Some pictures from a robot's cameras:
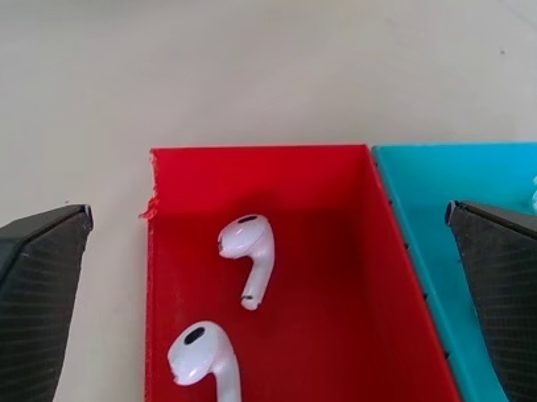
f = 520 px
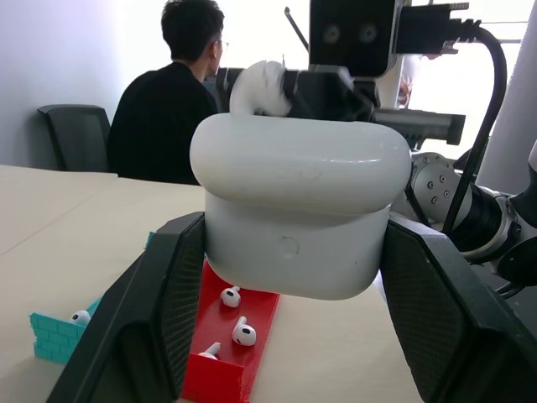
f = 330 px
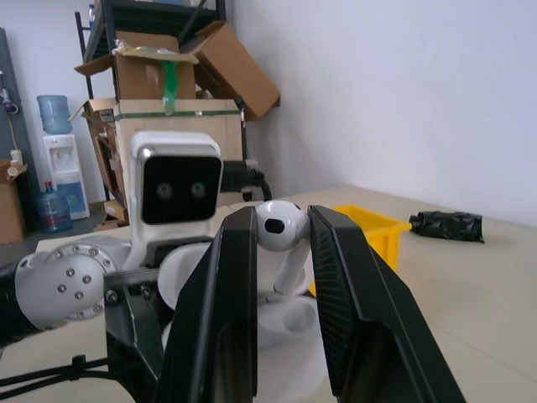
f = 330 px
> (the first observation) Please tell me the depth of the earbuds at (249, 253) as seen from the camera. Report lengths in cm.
approx. 19.0 cm
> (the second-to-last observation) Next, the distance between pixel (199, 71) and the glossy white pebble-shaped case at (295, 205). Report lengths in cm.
approx. 100.2 cm
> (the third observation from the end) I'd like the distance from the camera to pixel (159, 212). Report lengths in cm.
approx. 20.3 cm
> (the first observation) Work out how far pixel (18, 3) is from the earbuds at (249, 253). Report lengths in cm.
approx. 21.0 cm
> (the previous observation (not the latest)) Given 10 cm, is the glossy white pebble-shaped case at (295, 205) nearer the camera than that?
yep
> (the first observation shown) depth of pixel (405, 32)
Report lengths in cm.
approx. 31.2 cm
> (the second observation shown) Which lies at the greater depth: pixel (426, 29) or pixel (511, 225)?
pixel (511, 225)
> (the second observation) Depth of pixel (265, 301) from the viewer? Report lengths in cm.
approx. 34.0 cm
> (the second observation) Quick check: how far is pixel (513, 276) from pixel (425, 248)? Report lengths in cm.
approx. 25.5 cm
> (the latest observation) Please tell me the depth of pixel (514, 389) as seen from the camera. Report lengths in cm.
approx. 27.5 cm
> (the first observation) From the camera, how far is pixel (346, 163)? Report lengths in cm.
approx. 19.5 cm
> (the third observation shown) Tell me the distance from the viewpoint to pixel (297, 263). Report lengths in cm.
approx. 10.6 cm
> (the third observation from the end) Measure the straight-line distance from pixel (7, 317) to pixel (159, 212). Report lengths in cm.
approx. 13.8 cm
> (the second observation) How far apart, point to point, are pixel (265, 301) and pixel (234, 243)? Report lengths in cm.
approx. 26.5 cm
